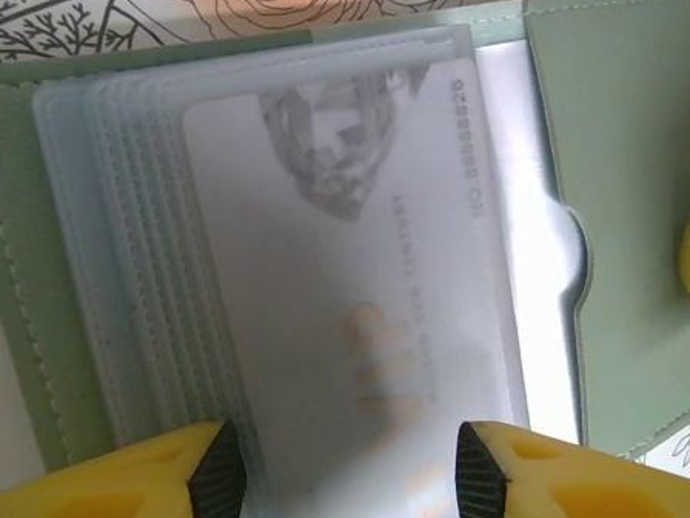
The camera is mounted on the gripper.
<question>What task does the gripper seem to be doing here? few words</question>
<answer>Probably handling a card in a wallet</answer>
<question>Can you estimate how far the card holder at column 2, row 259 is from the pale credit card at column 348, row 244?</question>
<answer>~0.054 m.</answer>
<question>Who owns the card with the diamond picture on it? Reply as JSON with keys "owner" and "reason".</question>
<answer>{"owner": null, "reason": "can't tell from the photo, no owner's name is readable on the card"}</answer>
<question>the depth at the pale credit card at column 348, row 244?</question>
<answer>~0.100 m.</answer>
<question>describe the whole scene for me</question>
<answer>A green stitched card wallet lies open with a stack of translucent plastic sleeves inside, and the top one holds a pale card with a diamond picture and gold lettering. Two yellow gripper fingers with dark tips reach in from the bottom of the view. The surface underneath has a floral line-drawing pattern, partly with an orange background.</answer>
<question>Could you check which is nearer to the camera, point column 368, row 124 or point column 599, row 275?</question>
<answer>Point column 368, row 124.</answer>
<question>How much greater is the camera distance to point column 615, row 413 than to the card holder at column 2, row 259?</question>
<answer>~0.053 m.</answer>
